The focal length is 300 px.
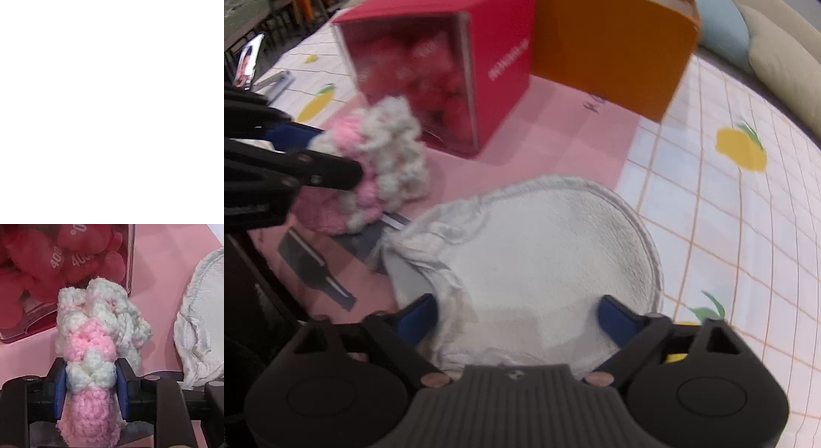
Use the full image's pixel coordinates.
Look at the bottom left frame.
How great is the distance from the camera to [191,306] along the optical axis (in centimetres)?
22.8

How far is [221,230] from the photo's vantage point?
267 millimetres

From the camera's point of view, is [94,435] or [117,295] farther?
[117,295]

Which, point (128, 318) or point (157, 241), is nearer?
point (128, 318)

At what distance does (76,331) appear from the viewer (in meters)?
0.14

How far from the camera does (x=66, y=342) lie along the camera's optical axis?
0.456 ft

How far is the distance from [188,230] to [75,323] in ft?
0.60

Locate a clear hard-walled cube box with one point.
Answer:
(34, 253)

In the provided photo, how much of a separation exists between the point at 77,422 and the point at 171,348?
113 millimetres

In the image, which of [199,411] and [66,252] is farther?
[66,252]

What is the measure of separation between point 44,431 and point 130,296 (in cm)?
12.3

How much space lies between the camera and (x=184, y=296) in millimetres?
227

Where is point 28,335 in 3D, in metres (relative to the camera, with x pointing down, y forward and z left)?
(0.000, 0.221, 0.064)

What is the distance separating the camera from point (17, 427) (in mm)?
74

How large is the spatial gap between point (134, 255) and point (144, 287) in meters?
0.04

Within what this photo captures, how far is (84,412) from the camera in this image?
12.3cm

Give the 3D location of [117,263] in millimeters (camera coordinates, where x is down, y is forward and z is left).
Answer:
(-50, 199, -4)

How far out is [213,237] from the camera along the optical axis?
0.26 m
